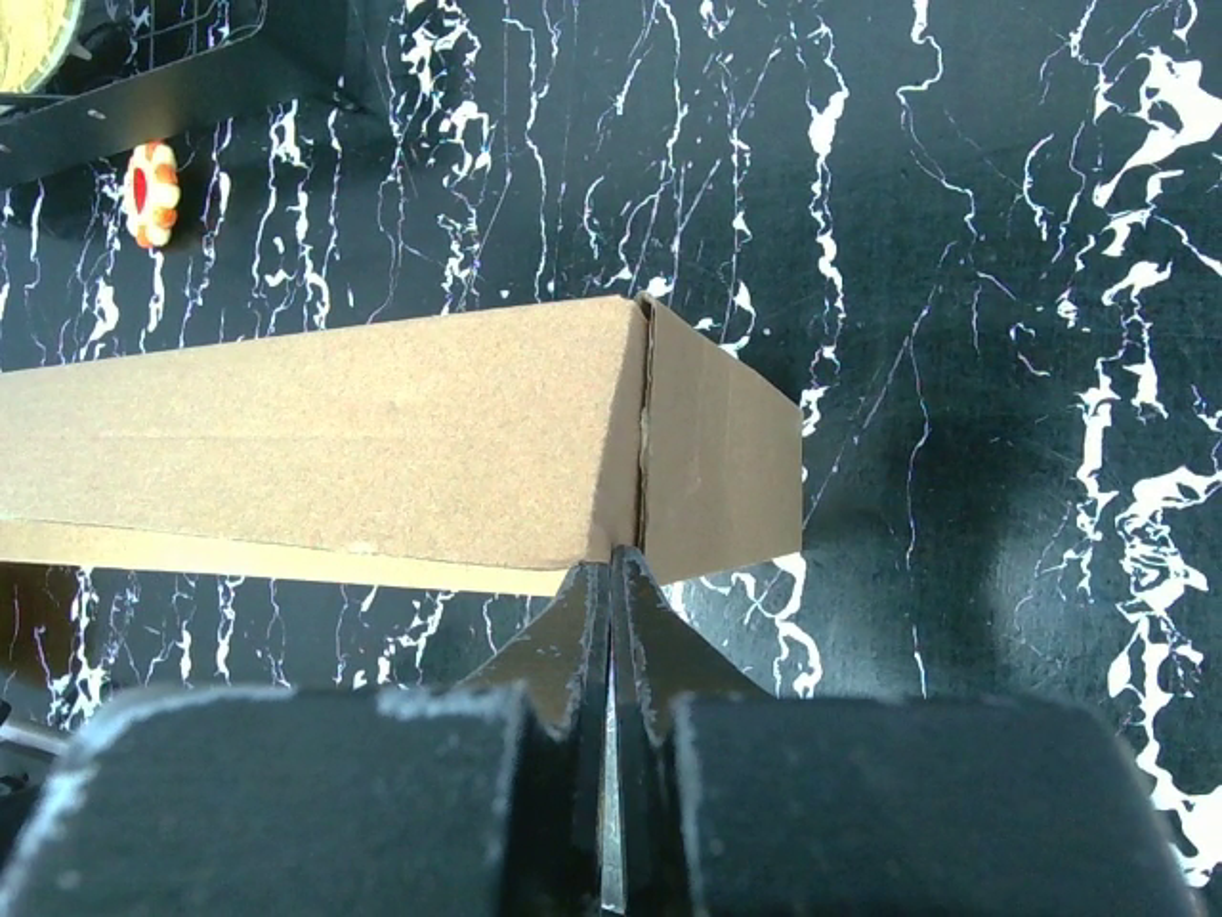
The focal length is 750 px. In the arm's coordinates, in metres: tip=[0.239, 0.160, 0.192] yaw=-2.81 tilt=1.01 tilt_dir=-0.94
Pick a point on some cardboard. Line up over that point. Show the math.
Cardboard: at (478, 449)
Where the gripper would land: (721, 550)
Error right in the image ≈ -0.022 m
Error up in the image ≈ 0.022 m
Image right, in the arm's axes = (cos(yaw), sin(yaw)) = (cos(-2.81), sin(-2.81)) = (-0.946, -0.326)
Image up, in the arm's axes = (-sin(yaw), cos(yaw)) = (0.326, -0.946)
Move = error right · image right + error up · image up = -0.022 · (-0.946, -0.326) + 0.022 · (0.326, -0.946) = (0.028, -0.014) m
Target = tip + move = (0.239, 0.160) + (0.028, -0.014) = (0.267, 0.146) m
Distance to move = √(0.028² + (-0.014)²) = 0.031 m
Lined up to begin with (within 0.02 m)? 0.031 ≥ 0.02, so no
